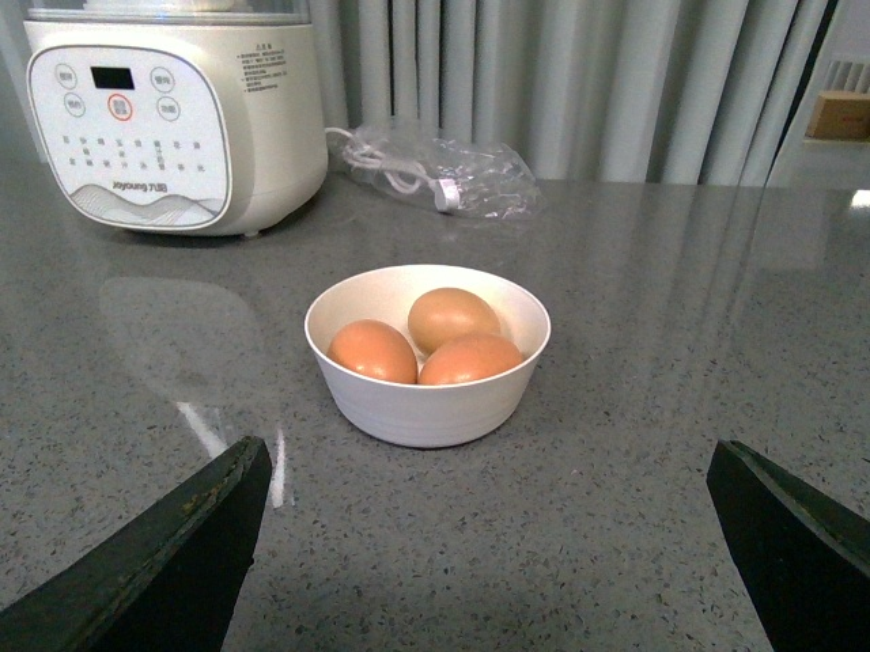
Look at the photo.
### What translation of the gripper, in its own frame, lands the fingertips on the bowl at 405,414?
left: 0.8 inches, then down: 3.1 inches, then forward: 4.3 inches

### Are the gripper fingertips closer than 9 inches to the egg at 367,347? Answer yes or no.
yes

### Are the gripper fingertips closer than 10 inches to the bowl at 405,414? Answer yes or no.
yes

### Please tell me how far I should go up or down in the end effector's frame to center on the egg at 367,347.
down: 2.5 inches

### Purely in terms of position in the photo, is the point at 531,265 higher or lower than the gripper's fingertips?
higher

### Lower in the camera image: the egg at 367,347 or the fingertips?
the fingertips

